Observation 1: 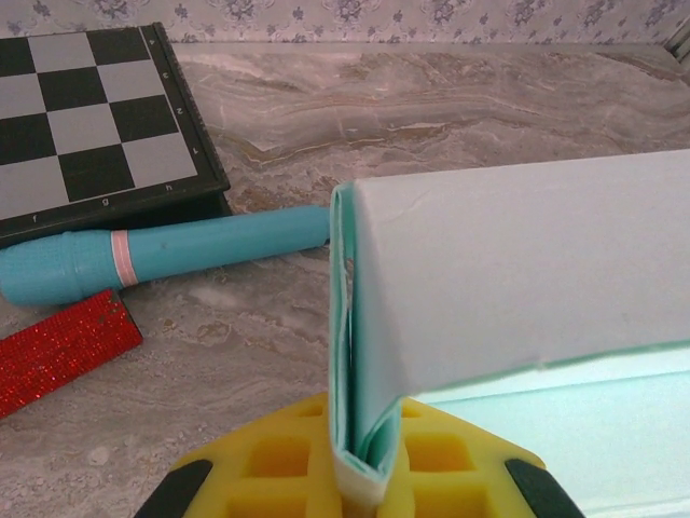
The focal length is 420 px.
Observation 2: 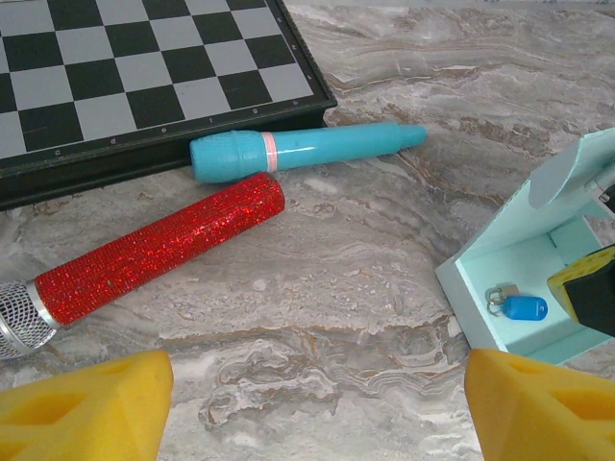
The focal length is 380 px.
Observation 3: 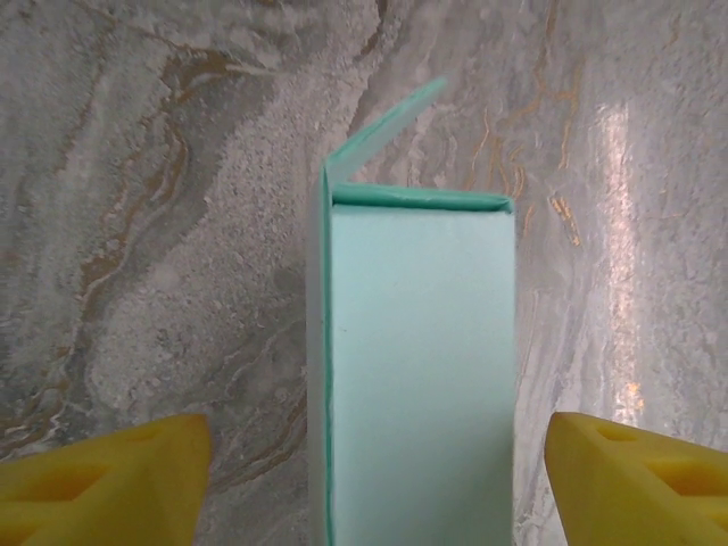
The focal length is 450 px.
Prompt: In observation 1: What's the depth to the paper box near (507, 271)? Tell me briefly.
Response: The camera is 2.3 inches from the paper box near (507, 271).

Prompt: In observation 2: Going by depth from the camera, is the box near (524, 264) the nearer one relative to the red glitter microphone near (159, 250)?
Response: no

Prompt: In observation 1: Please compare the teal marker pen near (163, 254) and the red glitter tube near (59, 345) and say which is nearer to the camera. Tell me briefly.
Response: It looks like the red glitter tube is nearer.

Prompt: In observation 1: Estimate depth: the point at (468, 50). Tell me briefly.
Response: 19.7 inches.

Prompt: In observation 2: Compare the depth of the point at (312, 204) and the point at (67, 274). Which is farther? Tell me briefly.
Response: The point at (312, 204).

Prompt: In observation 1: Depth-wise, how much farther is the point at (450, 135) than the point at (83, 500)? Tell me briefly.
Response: About 7.7 inches further away.

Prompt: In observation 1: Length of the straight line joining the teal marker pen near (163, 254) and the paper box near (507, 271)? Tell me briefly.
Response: 10.0 inches

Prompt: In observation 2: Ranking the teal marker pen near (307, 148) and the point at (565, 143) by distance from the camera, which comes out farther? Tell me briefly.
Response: The point at (565, 143) is further.

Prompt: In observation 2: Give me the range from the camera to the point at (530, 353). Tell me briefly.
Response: 13.3 inches from the camera.

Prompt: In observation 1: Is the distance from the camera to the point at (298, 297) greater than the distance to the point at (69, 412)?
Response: yes

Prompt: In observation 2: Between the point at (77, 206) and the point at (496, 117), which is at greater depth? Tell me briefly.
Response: The point at (496, 117), I'd say.

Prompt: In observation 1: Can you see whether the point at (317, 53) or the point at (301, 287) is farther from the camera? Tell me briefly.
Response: The farther one is the point at (317, 53).

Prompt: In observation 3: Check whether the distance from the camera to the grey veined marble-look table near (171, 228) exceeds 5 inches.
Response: yes

